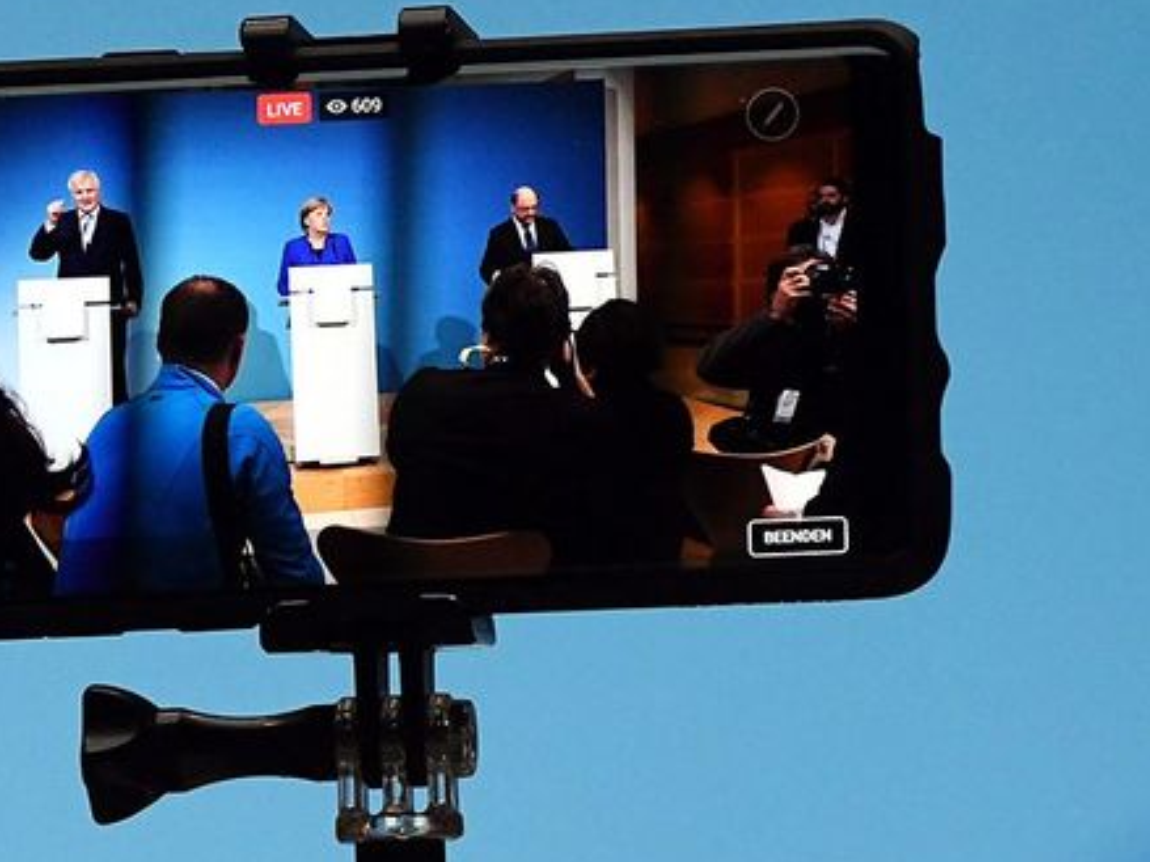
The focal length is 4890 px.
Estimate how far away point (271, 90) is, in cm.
64.6
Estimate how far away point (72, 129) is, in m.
0.65
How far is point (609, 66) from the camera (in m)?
0.64
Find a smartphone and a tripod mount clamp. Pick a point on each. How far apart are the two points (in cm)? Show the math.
Smartphone: at (333, 336), depth ≈ 64.8 cm
Tripod mount clamp: at (313, 742), depth ≈ 63.8 cm
Gap across the image ≈ 5.4 cm
Depth gap = 64.8 − 63.8 = 1.0 cm
Total distance = √(gap across the image² + depth gap²) = √(5.4² + 1.0²) = 5.5 cm
